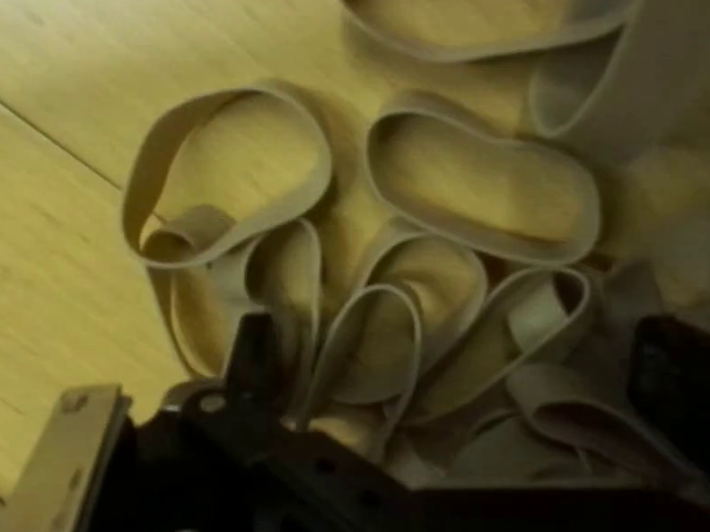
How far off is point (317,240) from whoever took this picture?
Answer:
153 mm
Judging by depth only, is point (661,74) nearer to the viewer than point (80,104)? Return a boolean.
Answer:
true
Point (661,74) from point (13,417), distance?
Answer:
179 mm
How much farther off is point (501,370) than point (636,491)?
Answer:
69 mm
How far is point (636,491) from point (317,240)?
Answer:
86 mm
